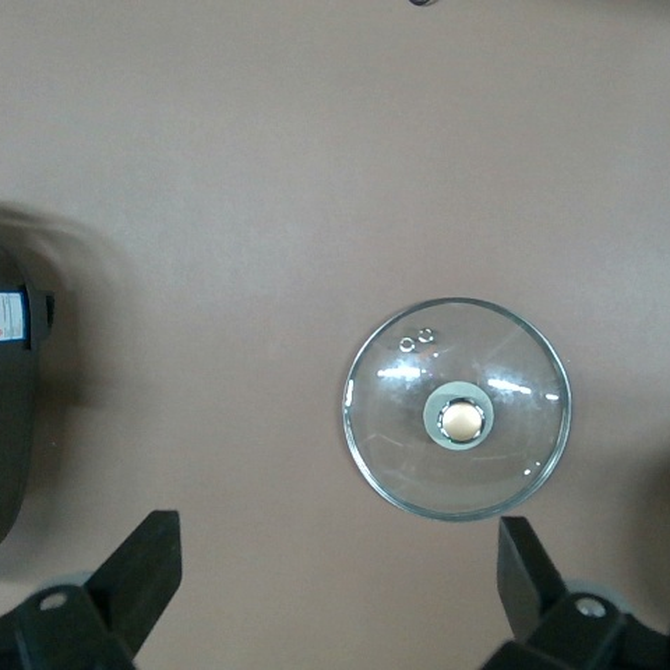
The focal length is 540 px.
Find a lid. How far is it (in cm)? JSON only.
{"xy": [458, 401], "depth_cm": 52.6}
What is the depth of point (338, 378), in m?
0.580
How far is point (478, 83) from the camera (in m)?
0.562
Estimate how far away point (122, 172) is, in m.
0.573
